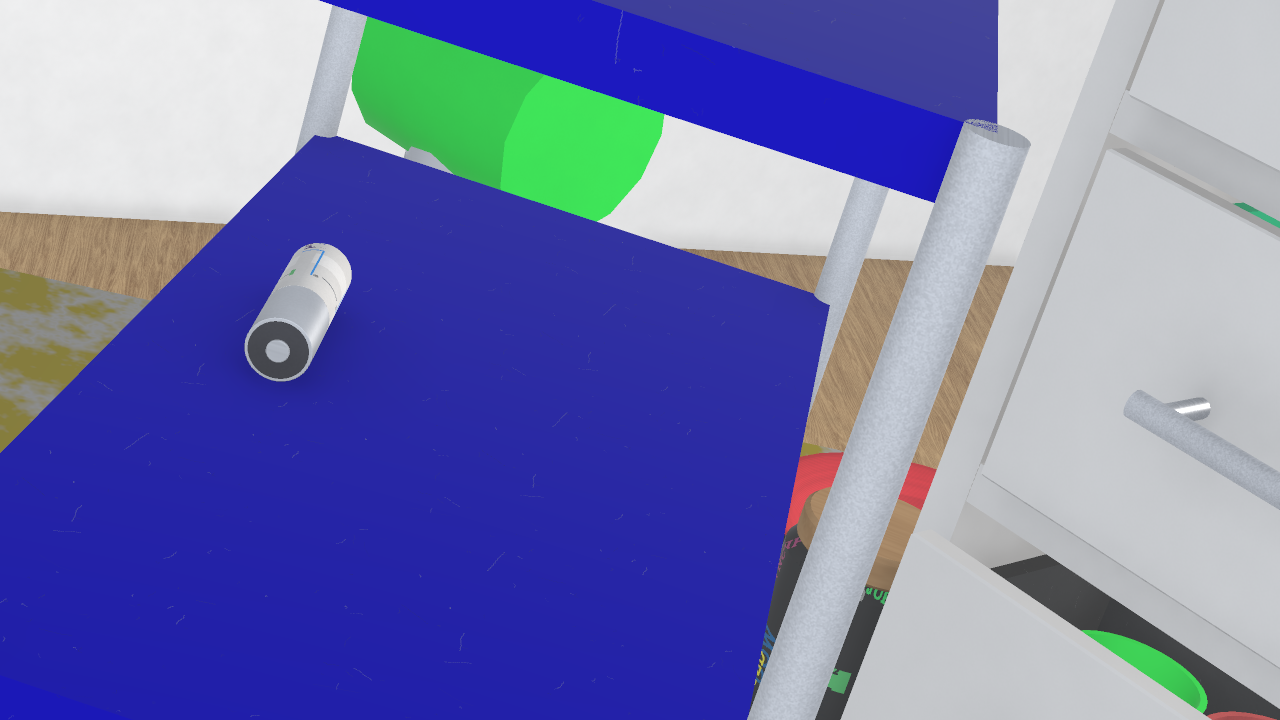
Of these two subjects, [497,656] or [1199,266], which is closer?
[497,656]

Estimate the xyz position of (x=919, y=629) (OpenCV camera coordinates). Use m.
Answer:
(0.106, 0.102, 0.928)

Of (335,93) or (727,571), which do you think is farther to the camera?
(335,93)

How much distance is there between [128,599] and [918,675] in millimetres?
400

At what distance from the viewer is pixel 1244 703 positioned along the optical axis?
3.326 feet

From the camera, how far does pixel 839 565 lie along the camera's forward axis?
51.8cm

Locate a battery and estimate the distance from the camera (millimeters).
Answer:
(298,312), 749 millimeters

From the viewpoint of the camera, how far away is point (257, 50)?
354.9cm

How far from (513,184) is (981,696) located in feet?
1.087

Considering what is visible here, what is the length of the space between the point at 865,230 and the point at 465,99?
233 millimetres

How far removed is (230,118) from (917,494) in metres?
2.417

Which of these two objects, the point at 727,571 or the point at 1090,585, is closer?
the point at 727,571

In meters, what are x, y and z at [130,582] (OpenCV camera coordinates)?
(-0.129, 0.056, 0.619)

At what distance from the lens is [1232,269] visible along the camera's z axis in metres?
0.859

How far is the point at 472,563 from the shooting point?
2.232ft

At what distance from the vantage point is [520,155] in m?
1.089

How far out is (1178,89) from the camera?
2.847 feet

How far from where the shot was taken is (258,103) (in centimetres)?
359.2
